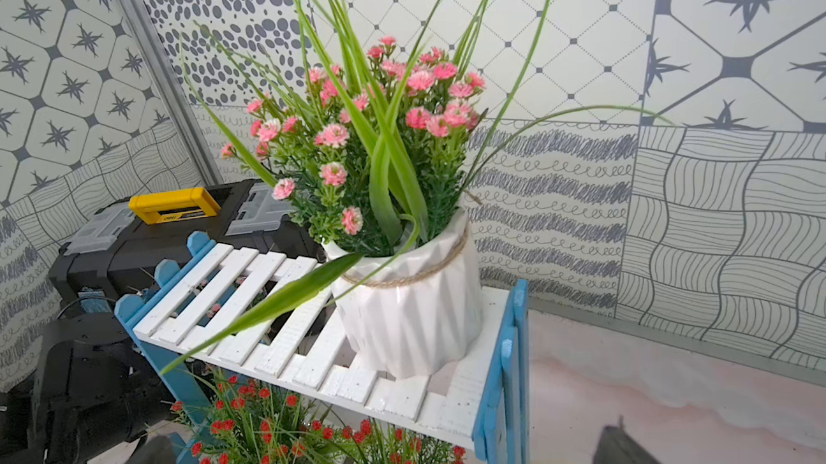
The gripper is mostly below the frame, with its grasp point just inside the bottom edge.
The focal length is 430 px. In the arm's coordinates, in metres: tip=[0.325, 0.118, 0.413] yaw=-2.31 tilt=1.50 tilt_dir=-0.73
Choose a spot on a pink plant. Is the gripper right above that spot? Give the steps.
Pink plant: at (331, 170)
Going straight down, the gripper lands: below the image
Error right in the image ≈ -0.015 m
Error up in the image ≈ 0.093 m
Image right, in the arm's axes = (cos(yaw), sin(yaw)) = (cos(-2.31), sin(-2.31)) = (-0.674, -0.739)
Image up, in the arm's axes = (-sin(yaw), cos(yaw)) = (0.739, -0.674)
Move = error right · image right + error up · image up = -0.015 · (-0.674, -0.739) + 0.093 · (0.739, -0.674) = (0.079, -0.052) m
New position = tip + move = (0.325, 0.118) + (0.079, -0.052) = (0.404, 0.066) m
Distance to move = √(0.079² + (-0.052)²) = 0.095 m
Lined up (within 0.02 m)? 0.095 ≥ 0.02, so no
